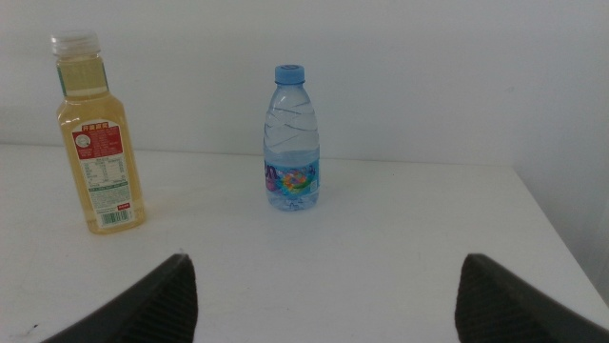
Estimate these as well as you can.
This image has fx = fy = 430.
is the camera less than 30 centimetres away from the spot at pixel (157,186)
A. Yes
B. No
B.
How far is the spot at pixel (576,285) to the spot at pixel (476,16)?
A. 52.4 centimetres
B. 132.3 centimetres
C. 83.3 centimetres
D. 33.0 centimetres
D.
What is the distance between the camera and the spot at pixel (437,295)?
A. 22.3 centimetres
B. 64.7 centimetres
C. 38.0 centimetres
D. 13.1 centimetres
C.
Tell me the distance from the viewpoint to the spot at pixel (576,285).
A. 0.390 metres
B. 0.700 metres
A.
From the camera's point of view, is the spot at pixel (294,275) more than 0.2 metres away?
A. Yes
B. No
A.
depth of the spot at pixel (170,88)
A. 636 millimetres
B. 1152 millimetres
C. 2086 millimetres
A.
